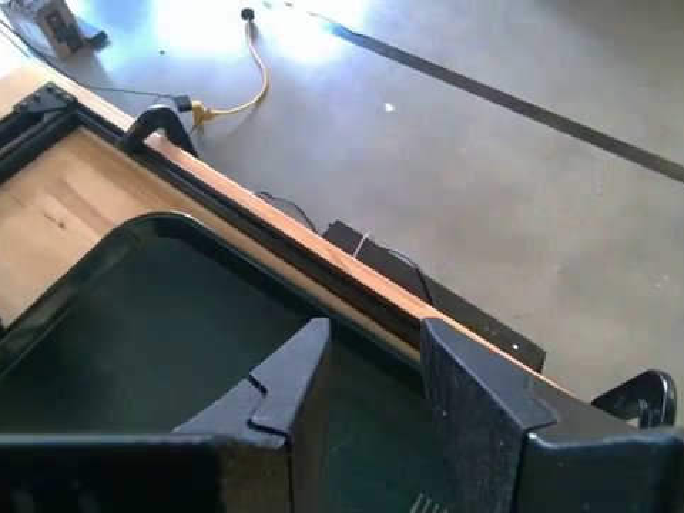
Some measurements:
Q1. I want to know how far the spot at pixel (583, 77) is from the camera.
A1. 1.81 m

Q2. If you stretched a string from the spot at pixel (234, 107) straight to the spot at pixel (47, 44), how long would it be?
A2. 0.97 m

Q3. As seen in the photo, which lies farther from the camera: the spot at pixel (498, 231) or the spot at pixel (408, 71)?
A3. The spot at pixel (408, 71)

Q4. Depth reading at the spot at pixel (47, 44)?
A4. 2.04 m

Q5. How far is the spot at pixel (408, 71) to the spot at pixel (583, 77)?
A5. 0.68 m

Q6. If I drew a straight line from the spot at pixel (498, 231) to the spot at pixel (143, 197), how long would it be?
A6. 1.19 m

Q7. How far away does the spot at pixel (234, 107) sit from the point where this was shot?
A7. 1.86 m

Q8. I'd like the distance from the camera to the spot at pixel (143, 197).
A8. 0.53 m

